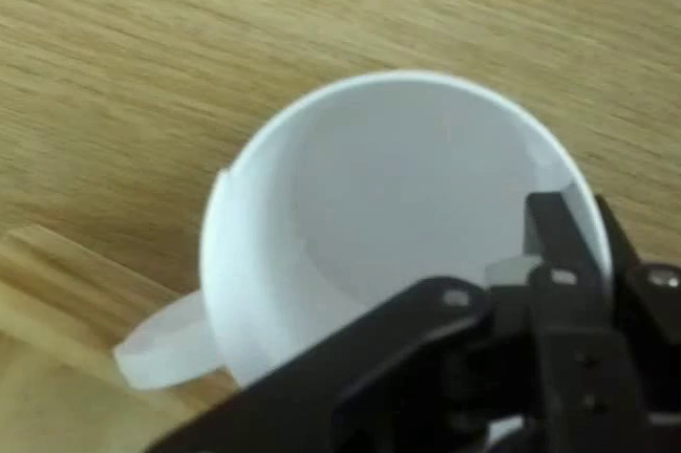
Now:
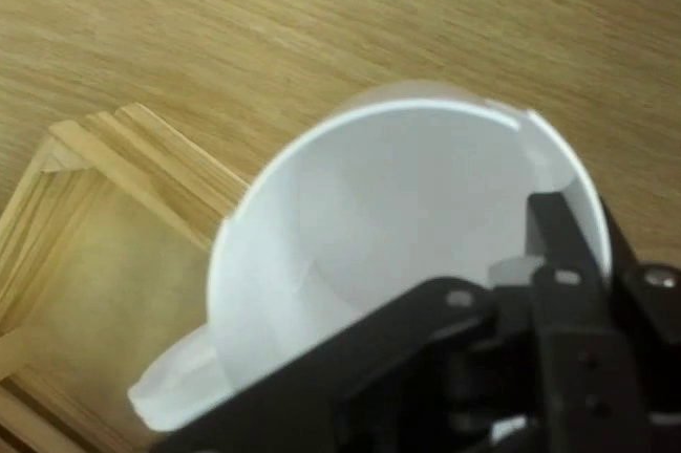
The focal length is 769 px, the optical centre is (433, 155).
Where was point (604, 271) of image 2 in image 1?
on the gripper
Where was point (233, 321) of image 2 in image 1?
moved
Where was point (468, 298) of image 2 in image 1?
on the gripper
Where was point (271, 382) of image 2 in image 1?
on the gripper
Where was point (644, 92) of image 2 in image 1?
out of view
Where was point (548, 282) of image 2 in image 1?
on the gripper
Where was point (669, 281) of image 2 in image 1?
on the gripper
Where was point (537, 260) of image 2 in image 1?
on the gripper
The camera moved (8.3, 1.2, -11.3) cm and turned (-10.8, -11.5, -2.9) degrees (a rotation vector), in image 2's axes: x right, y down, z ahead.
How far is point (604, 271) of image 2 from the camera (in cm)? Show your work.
In image 1: it moves with the camera, so can't triangulate
Depth ≈ 13.6 cm
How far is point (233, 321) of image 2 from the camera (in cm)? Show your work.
In image 1: it moved, so can't triangulate
Depth ≈ 17.2 cm
